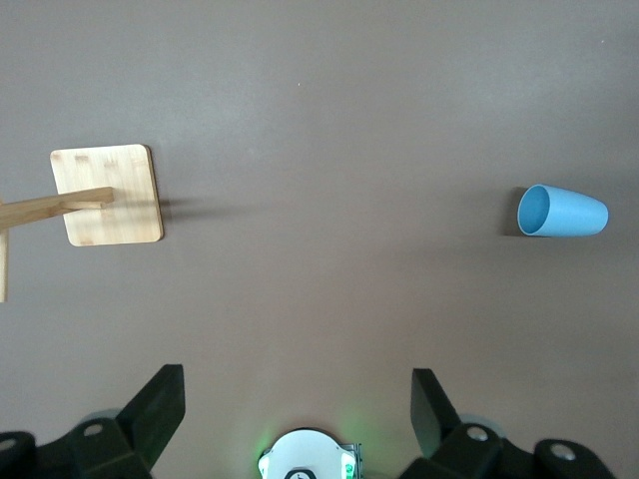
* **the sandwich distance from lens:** No sandwich in this image.
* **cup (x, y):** (563, 212)
